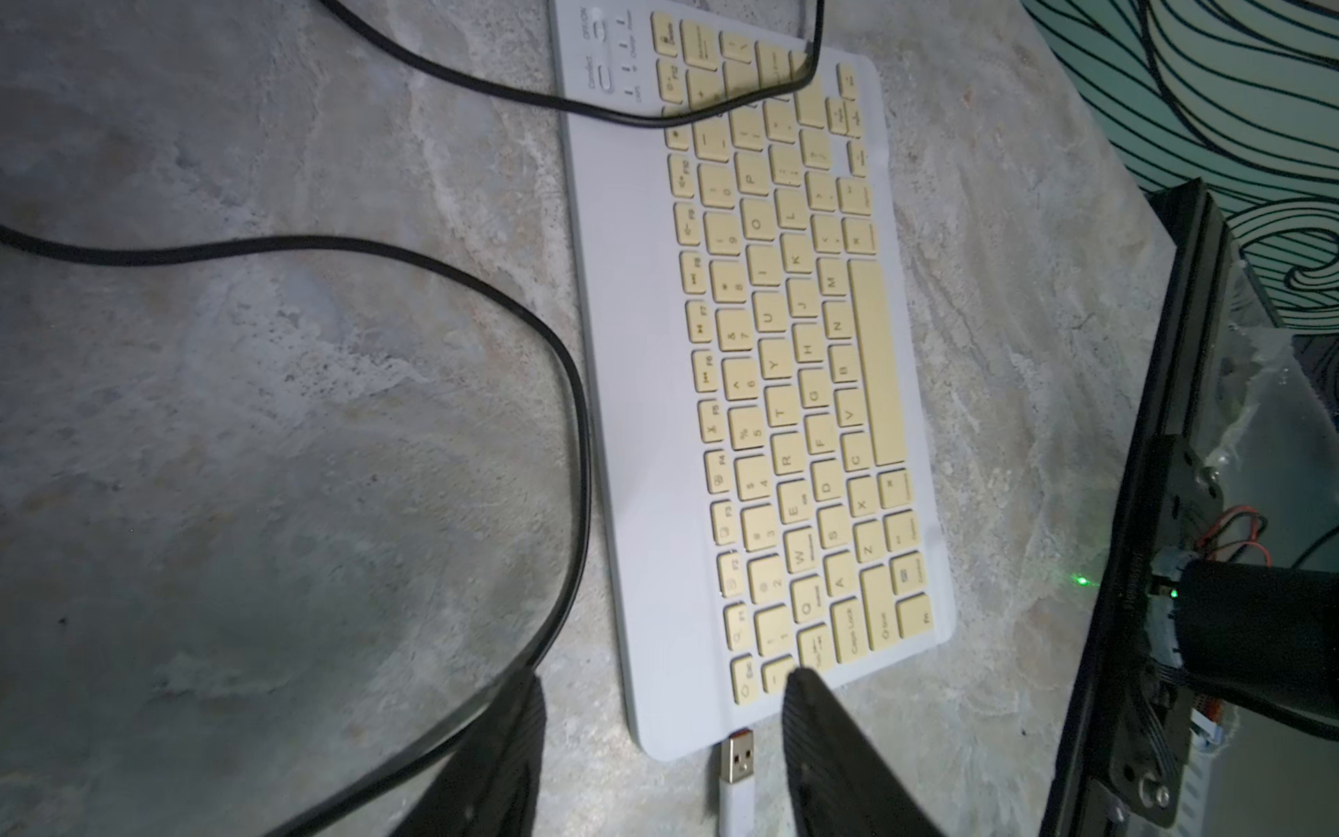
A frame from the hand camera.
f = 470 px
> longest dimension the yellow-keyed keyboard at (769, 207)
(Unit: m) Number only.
0.209
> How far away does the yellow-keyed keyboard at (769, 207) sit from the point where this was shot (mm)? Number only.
184
